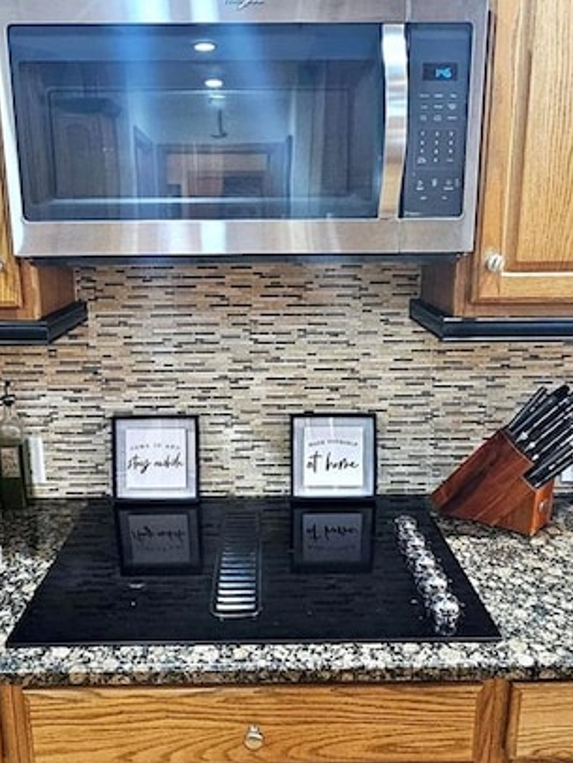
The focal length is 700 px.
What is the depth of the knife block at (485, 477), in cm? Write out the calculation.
Opposite edges: (440, 517), (513, 443)
True size ≈ 22.9 cm
Apparent size = sqrt((513 - 440)^2 + (517 - 443)^2) = 104 px
Depth = focal length * true size / apparent size = 700 * 22.9 / 104 = 154.1 cm
